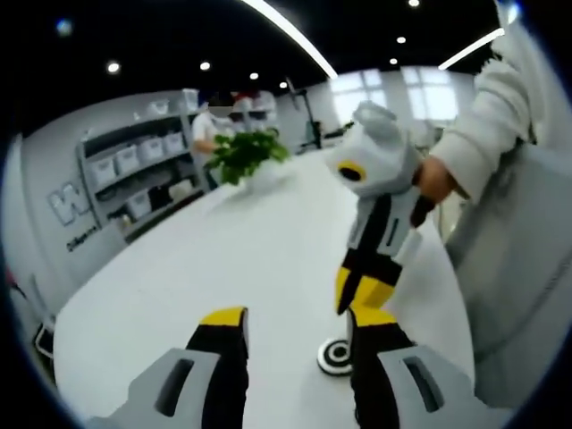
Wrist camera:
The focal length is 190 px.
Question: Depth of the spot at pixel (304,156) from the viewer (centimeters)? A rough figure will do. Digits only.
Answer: 159

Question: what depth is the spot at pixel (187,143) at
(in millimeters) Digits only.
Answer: 2065

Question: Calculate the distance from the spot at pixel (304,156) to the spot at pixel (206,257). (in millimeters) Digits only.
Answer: 1373

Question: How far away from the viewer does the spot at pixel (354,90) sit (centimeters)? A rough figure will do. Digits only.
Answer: 391

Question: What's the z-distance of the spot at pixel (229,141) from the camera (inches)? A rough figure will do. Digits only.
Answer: 30

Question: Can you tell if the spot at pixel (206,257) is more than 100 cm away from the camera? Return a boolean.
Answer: false

